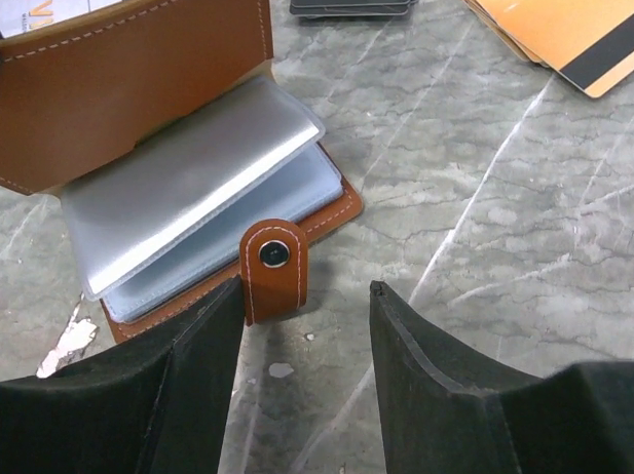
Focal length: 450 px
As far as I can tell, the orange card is seven inches from the camera.
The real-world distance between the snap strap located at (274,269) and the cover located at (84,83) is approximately three inches.
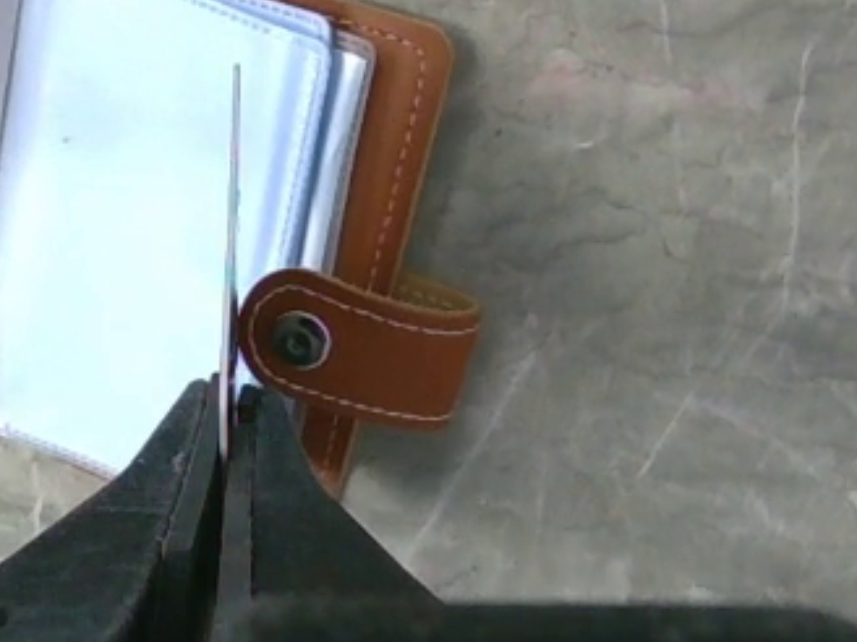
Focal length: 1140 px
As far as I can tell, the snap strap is seven inches from the camera.
